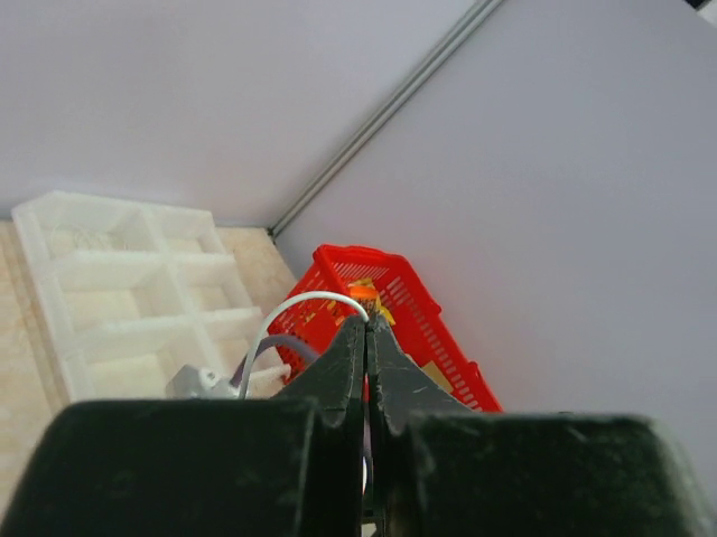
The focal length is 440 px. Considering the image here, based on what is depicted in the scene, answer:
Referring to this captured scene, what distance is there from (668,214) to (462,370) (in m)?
0.484

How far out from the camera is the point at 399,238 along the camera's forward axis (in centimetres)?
103.7

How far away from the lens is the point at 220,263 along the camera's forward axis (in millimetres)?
814

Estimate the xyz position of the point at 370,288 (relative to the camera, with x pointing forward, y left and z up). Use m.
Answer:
(1.001, -0.014, -0.043)

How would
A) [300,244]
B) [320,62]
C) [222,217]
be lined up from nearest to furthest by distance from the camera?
1. [320,62]
2. [222,217]
3. [300,244]

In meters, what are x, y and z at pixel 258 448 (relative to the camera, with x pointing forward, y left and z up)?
(0.032, 0.008, -0.013)

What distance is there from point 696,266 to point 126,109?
96.2cm

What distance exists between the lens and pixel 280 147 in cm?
91.7

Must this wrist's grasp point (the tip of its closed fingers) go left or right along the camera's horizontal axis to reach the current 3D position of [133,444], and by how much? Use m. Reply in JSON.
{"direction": "left", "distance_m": 0.018}

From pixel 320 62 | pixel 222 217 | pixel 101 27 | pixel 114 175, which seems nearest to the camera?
pixel 101 27

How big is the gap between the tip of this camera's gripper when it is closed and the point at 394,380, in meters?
0.061

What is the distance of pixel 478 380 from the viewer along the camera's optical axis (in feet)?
2.955

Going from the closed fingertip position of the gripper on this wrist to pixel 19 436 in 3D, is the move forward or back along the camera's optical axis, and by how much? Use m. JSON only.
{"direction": "forward", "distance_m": 0.350}

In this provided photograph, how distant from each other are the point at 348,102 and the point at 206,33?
37.7 cm

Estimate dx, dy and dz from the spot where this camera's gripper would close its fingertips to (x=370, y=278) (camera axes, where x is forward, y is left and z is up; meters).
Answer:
(0.855, -0.013, -0.001)

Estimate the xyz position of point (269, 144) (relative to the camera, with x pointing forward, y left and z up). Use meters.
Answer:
(0.890, 0.193, 0.254)

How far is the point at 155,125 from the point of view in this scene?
68.0cm

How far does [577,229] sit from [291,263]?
68.1cm

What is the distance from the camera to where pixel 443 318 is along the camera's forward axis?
991 mm

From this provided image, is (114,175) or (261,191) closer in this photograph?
(114,175)

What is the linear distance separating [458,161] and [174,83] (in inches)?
22.91

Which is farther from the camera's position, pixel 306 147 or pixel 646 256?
pixel 306 147

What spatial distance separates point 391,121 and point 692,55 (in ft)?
1.891

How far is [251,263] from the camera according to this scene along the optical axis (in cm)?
101.3

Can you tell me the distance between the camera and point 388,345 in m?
0.113

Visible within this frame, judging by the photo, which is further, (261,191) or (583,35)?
(261,191)

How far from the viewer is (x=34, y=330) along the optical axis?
581mm
